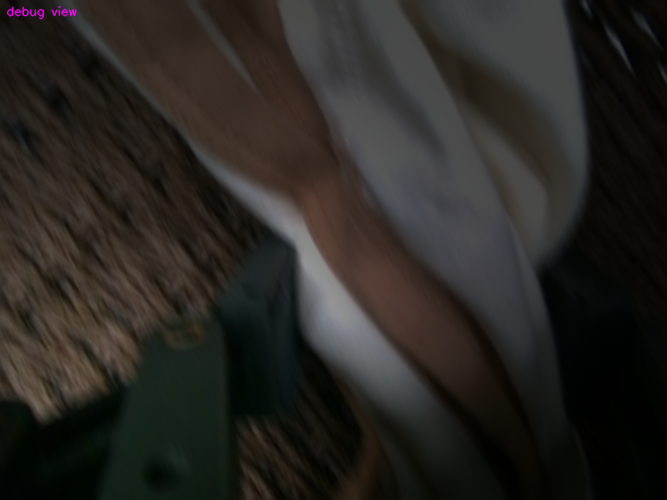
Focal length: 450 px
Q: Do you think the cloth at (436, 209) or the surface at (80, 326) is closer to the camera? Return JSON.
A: {"estimate": "cloth at (436, 209)"}
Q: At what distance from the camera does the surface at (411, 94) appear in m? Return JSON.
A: {"estimate_m": 0.07}
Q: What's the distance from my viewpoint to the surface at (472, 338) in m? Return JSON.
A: {"estimate_m": 0.08}
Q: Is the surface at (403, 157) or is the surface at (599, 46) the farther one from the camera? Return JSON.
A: {"estimate": "surface at (599, 46)"}
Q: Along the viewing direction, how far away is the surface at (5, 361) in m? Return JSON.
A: {"estimate_m": 0.12}
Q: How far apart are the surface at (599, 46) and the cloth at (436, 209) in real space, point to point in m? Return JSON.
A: {"estimate_m": 0.07}
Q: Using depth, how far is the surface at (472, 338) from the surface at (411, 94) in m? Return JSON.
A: {"estimate_m": 0.04}
